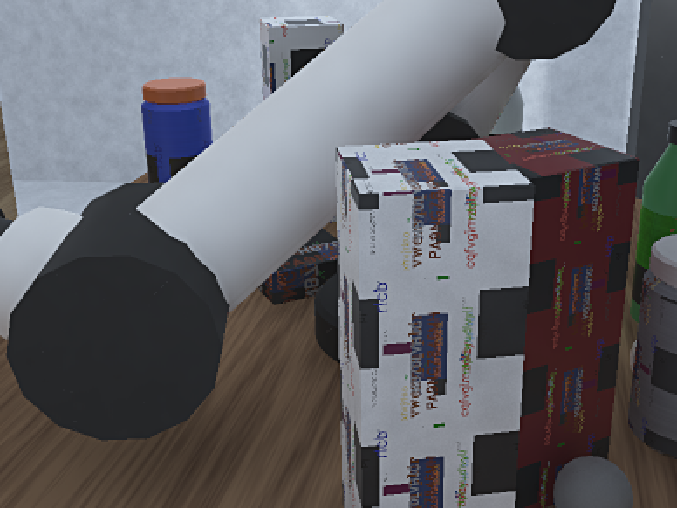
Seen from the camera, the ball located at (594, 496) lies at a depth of 415 millimetres.
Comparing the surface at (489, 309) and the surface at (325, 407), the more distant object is the surface at (325, 407).
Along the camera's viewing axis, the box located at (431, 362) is 354 millimetres out.
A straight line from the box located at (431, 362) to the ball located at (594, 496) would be 129 millimetres long.
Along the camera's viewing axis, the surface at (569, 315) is 413 millimetres out.
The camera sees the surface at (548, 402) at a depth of 428 millimetres.
